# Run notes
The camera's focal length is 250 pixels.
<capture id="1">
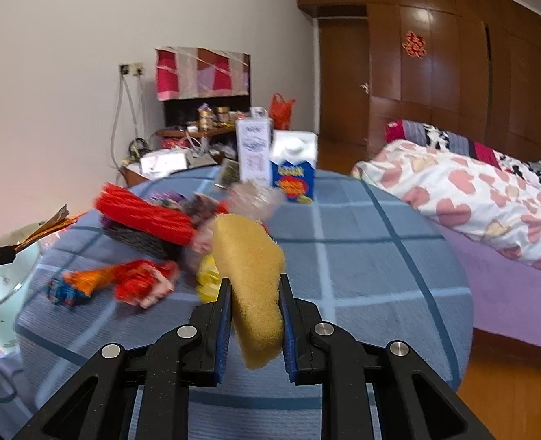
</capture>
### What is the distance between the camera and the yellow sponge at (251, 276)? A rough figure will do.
About 11 centimetres.

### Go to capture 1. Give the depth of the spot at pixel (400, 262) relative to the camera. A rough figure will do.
About 26 centimetres.

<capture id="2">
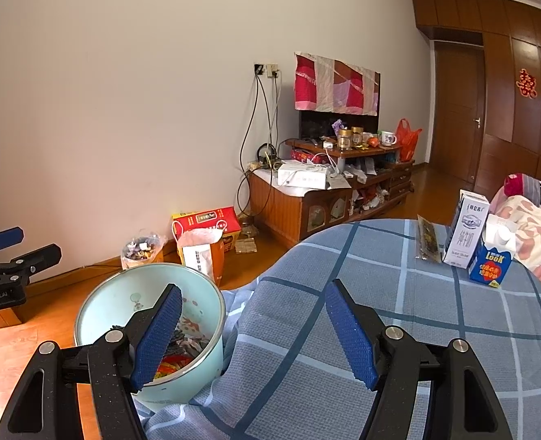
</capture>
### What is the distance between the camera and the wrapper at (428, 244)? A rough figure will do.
About 40 centimetres.

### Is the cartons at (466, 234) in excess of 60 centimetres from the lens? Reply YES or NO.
NO.

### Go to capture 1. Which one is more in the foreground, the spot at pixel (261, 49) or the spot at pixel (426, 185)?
The spot at pixel (426, 185).

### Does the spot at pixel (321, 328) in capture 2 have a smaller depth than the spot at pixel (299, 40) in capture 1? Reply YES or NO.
YES.

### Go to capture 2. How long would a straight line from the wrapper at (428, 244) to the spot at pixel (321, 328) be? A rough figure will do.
About 28 centimetres.

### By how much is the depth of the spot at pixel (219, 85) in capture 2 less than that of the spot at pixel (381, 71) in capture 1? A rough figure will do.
133 centimetres.

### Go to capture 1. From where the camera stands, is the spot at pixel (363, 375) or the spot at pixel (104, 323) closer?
The spot at pixel (363, 375).

